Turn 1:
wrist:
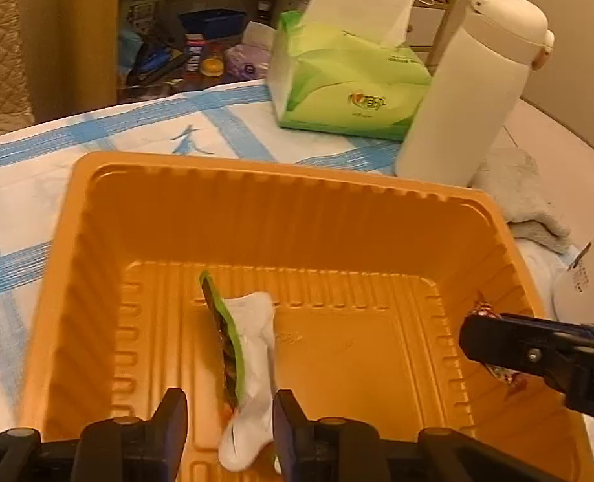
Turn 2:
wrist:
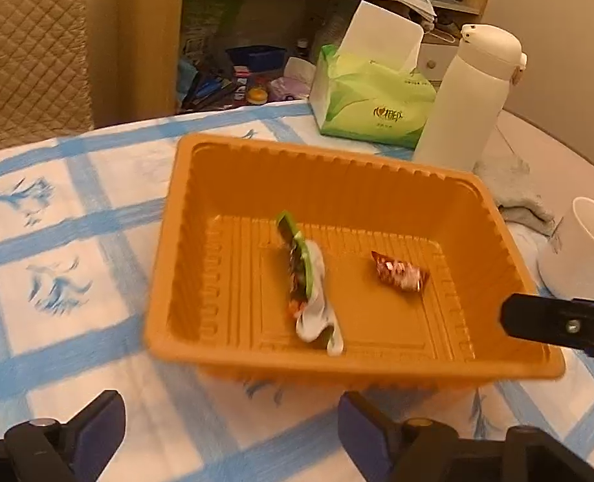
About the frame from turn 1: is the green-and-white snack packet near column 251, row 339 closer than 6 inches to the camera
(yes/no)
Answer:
No.
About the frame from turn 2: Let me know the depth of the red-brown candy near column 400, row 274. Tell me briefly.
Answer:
Roughly 15.2 inches from the viewpoint.
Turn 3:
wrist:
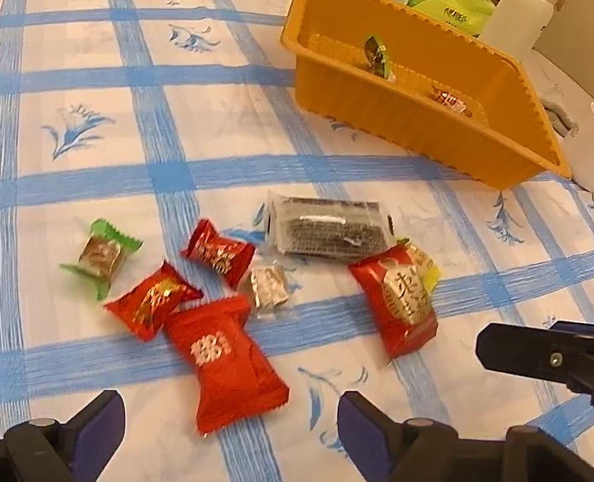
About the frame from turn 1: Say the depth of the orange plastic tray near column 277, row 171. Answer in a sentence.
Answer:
The orange plastic tray near column 277, row 171 sits about 11.1 inches away.
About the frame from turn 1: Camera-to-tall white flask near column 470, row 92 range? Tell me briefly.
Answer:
Looks like 13.2 inches.
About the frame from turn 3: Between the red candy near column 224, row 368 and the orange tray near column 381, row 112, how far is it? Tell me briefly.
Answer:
Somewhere around 10.1 inches.
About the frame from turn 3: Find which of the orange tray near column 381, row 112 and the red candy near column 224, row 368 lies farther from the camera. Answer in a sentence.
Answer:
The orange tray, it's more distant.
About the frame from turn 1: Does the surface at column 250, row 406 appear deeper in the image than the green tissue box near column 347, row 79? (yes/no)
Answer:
No.
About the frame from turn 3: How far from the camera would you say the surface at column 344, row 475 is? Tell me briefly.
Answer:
8.9 inches from the camera.
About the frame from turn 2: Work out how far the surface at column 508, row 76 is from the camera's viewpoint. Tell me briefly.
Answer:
Roughly 16.7 inches from the viewpoint.
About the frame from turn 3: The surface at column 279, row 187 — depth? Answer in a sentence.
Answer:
It's about 13.1 inches away.
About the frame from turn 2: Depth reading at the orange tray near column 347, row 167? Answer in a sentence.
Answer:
It's 16.0 inches away.
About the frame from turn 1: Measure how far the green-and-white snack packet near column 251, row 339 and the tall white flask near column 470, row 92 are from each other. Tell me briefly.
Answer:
Roughly 9.5 inches.
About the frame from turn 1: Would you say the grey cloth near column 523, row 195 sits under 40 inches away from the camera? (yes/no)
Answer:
Yes.
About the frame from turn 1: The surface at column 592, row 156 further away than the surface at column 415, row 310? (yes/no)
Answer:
Yes.
